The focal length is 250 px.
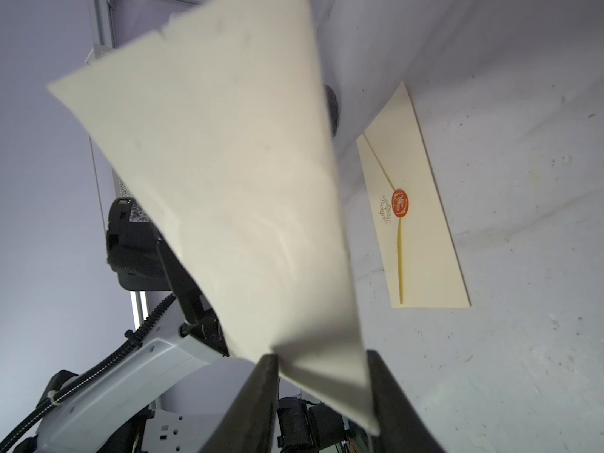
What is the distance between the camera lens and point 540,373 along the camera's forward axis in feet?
0.54

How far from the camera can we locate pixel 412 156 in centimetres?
26.2

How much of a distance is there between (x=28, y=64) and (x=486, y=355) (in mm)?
820

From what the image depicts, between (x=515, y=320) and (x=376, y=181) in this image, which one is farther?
(x=376, y=181)

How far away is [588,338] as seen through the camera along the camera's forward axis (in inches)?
5.50

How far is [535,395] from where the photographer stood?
6.68 inches

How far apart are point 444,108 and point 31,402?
0.94 metres

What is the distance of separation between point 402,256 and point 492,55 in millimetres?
190

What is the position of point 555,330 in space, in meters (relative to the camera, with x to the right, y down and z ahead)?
(0.164, 0.063, 0.155)

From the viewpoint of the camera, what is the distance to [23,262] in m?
0.56

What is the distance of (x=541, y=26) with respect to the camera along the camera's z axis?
0.15 meters

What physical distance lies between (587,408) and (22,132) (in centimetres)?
84.3

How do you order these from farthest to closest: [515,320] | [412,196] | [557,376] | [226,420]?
[412,196] → [515,320] → [557,376] → [226,420]

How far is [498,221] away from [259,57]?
20.9 cm

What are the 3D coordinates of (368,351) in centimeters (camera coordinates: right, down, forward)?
(2.4, 4.1, 8.9)

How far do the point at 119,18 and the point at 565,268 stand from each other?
78.1 cm

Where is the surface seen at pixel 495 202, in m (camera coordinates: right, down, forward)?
(0.147, -0.017, 0.184)

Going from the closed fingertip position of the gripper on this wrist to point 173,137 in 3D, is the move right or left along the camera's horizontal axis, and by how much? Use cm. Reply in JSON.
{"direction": "left", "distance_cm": 3.8}

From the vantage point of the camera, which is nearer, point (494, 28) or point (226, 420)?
point (226, 420)

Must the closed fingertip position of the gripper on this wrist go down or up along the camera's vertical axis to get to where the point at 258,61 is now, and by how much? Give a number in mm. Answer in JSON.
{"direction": "up", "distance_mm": 79}

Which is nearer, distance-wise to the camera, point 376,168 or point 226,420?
point 226,420

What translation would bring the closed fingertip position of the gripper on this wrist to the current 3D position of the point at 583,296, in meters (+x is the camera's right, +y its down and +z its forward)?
(0.159, -0.010, 0.044)

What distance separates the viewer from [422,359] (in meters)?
0.28

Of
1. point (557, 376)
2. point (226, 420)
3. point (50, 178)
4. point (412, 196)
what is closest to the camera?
point (226, 420)

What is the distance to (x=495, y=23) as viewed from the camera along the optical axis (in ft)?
0.57

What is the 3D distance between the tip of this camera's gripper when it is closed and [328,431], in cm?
46.2

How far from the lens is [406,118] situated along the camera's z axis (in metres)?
0.27
